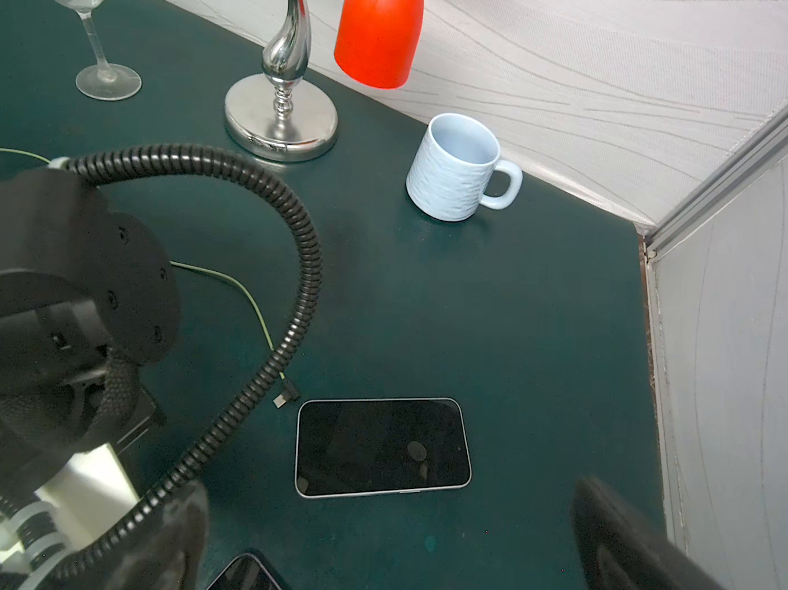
Q: How long is a straight line from the fingertips to the phone @ (380, 446)? In cm, please. Format: JSON
A: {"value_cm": 25.1}
